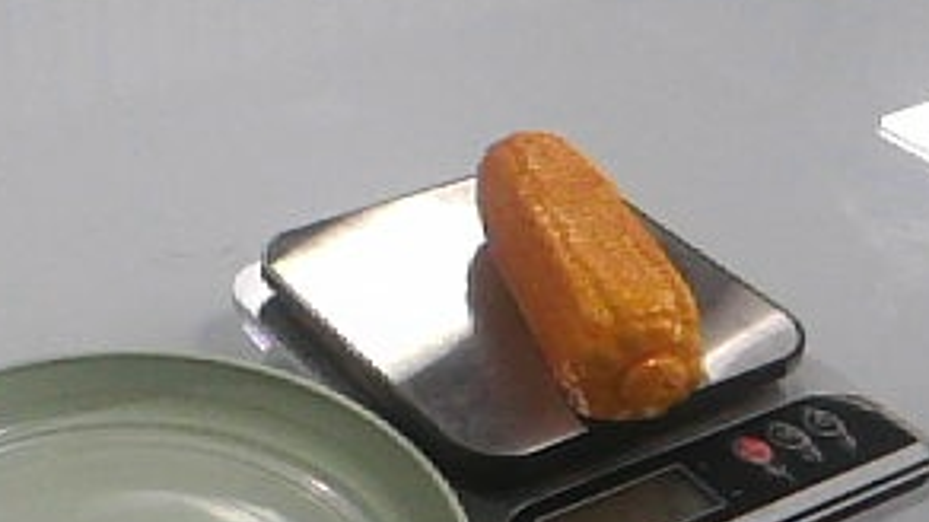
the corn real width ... 1.7 inches.
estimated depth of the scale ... 17.6 inches.
